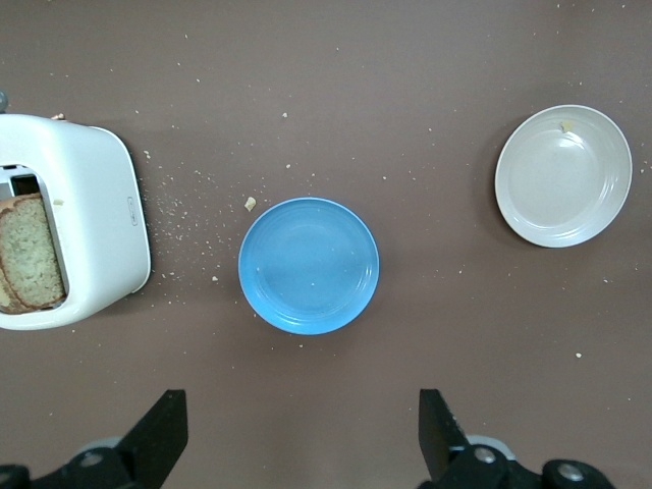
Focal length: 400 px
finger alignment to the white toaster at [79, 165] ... left by 25.5 centimeters, then up by 12.8 centimeters
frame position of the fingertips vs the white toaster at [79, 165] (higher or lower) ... lower
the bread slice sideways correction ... left by 28.5 centimeters
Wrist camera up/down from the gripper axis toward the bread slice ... up
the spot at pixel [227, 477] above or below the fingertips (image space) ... below
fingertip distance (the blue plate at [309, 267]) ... 41.4 centimeters
